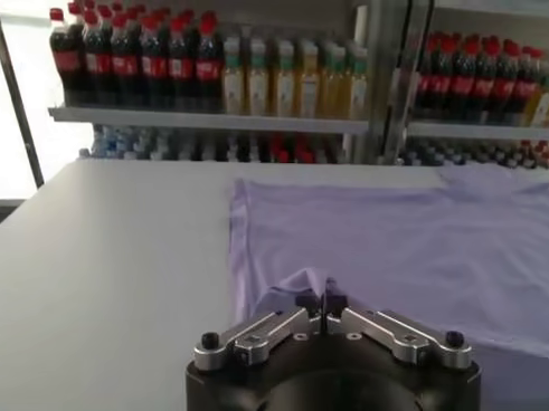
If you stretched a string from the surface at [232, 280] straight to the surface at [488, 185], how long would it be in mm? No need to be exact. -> 438 millimeters.
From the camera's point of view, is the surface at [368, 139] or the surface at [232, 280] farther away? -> The surface at [368, 139].
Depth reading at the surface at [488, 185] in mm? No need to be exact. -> 552 millimeters.
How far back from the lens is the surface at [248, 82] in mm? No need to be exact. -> 1044 millimeters.
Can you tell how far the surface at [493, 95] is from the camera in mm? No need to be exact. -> 1111 millimeters.
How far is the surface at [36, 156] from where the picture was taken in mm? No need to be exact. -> 1001 millimeters.
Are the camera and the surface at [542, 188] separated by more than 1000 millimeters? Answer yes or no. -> No.
